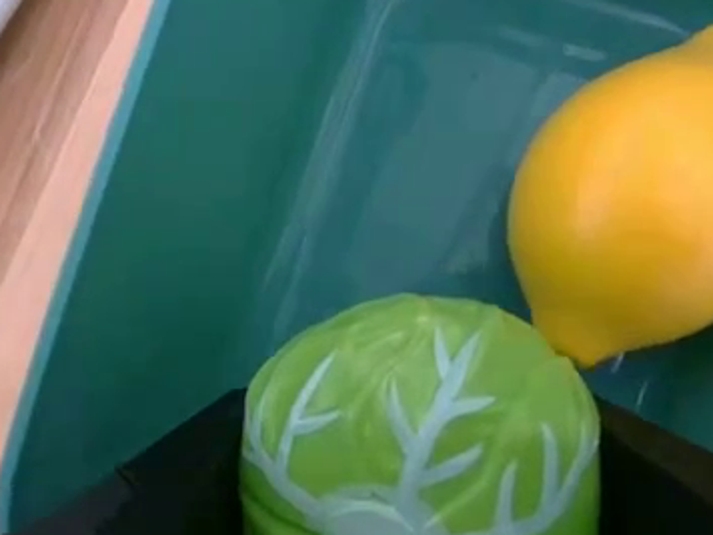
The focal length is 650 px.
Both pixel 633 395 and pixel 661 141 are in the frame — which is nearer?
pixel 661 141

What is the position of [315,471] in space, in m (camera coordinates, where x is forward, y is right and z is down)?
(0.075, -0.005, 0.024)

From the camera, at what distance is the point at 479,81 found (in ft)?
0.459

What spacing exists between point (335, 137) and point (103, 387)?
0.235ft

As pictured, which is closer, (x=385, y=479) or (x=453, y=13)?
(x=385, y=479)

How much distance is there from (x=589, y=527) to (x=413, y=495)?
2.4cm

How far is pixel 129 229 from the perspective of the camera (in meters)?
0.095

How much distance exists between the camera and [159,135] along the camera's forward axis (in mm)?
95

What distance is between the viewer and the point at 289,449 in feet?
0.252

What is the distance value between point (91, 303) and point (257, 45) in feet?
0.169

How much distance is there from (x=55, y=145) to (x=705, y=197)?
0.137 metres

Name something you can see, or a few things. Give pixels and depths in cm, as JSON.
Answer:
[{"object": "green cabbage", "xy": [421, 439], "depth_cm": 7.3}, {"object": "lemon", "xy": [655, 185], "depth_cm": 9.9}]

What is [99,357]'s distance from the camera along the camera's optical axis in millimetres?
97

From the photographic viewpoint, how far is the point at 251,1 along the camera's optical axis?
106 mm

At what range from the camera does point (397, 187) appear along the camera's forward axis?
140 mm

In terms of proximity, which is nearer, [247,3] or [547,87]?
[247,3]

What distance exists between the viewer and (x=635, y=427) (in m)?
0.086

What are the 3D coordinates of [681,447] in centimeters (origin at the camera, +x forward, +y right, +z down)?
(7.9, 4.0, 2.2)
